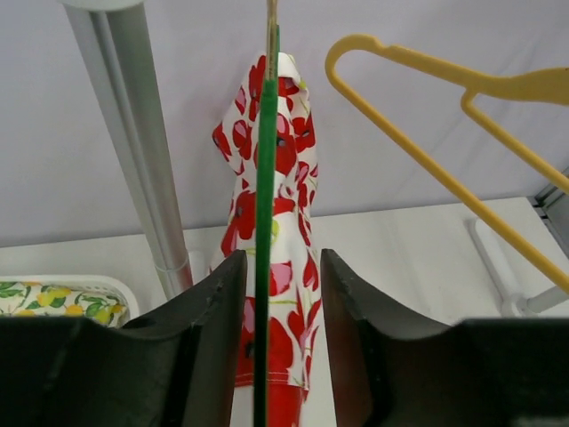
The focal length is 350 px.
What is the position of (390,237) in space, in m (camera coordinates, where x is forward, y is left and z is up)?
(0.661, -0.204, -0.043)

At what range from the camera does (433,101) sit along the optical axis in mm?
491

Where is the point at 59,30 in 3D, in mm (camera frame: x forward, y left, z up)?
(332, 215, 176)

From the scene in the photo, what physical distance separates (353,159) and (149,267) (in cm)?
38.9

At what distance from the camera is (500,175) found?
0.68 meters

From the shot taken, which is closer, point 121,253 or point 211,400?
point 211,400

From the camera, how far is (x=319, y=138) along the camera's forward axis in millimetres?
514

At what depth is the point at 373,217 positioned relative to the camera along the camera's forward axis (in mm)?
684

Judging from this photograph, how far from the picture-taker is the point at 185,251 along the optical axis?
0.678 ft

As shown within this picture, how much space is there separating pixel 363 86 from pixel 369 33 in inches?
2.83

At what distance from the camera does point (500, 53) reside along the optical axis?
0.44 metres

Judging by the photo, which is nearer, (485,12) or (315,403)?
(485,12)

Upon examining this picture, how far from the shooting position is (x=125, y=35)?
9.5 centimetres

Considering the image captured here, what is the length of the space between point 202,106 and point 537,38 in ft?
1.42

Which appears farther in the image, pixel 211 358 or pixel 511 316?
pixel 511 316

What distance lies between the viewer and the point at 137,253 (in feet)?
2.00

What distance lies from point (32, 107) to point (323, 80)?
13.34 inches
